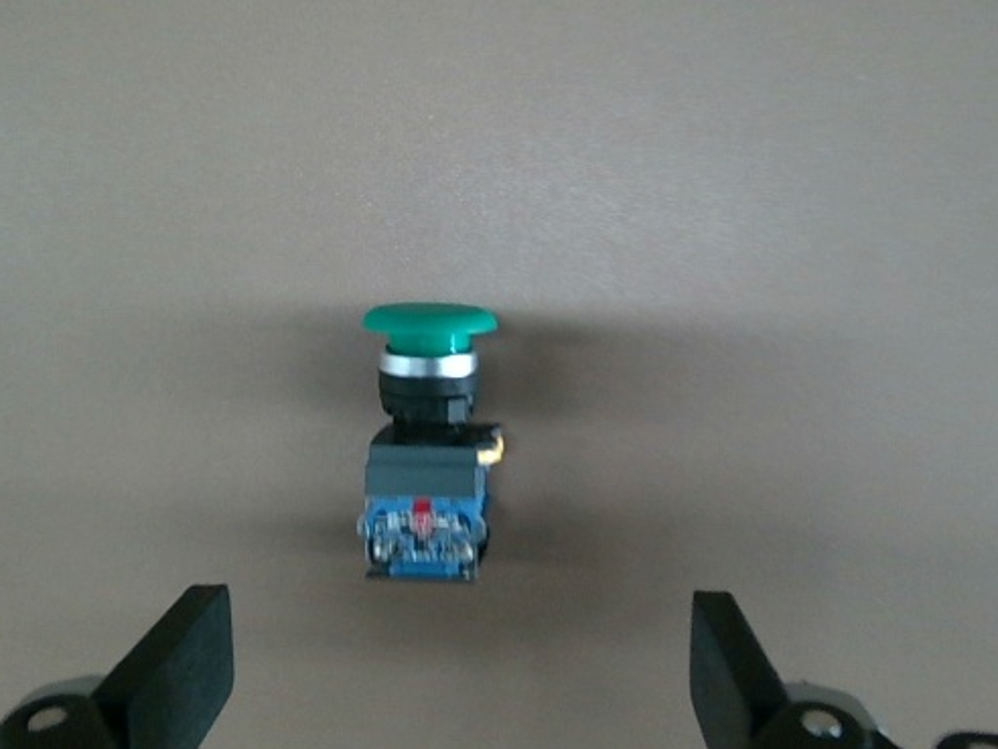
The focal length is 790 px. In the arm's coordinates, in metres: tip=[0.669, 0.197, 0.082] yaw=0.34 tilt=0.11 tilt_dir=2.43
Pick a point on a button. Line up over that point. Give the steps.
Button: at (429, 447)
Where the gripper would land: (493, 525)
Error right in the picture ≈ -0.017 m
Error up in the picture ≈ 0.024 m
Picture right, in the arm's axes = (cos(yaw), sin(yaw)) = (cos(0.34), sin(0.34)) = (0.943, 0.333)
Picture up, in the arm's axes = (-sin(yaw), cos(yaw)) = (-0.333, 0.943)
Move = error right × picture right + error up × picture up = -0.017 × (0.943, 0.333) + 0.024 × (-0.333, 0.943) = (-0.024, 0.017) m
New position = tip + move = (0.669, 0.197) + (-0.024, 0.017) = (0.645, 0.214) m
Distance to move = √((-0.024)² + 0.017²) = 0.029 m
Lined up before moving (within 0.02 m)? 0.029 ≥ 0.02, so no
